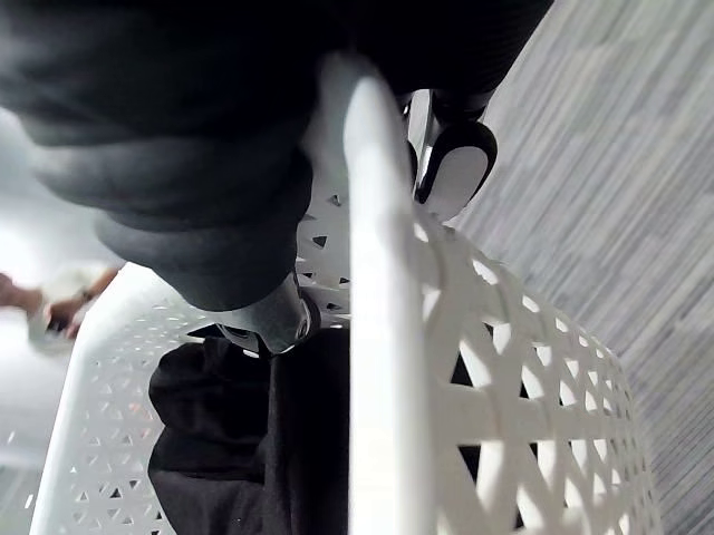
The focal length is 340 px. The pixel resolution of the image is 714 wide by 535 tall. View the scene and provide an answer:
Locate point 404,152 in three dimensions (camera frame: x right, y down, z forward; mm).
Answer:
(9, -20, 53)

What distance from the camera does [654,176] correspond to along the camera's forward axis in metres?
0.599

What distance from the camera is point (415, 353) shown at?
4.5 centimetres

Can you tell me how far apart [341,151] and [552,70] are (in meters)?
1.109

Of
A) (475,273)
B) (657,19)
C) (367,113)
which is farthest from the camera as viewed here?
(657,19)

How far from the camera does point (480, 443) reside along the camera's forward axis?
0.177ft

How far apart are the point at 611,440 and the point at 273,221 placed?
0.135m

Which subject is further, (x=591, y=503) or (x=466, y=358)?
(x=591, y=503)

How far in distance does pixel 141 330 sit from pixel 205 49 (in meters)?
0.156

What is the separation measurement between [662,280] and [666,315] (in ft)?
0.199

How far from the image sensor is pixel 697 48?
0.573 m

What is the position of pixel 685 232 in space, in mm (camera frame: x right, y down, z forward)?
(548, -76, 535)

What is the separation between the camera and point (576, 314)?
66.9 centimetres

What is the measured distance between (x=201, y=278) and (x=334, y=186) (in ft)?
0.112

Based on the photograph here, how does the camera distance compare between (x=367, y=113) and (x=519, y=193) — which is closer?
(x=367, y=113)

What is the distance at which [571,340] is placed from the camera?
116 millimetres

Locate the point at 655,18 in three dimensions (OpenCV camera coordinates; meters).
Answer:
(0.623, -0.526, 0.652)

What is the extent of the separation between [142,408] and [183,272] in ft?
0.567

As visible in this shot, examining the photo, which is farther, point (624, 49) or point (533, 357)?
point (624, 49)

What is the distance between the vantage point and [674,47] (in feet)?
2.004

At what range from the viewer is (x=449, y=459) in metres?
0.046

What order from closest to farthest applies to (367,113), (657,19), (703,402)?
(367,113)
(703,402)
(657,19)

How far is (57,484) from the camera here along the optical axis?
164 mm
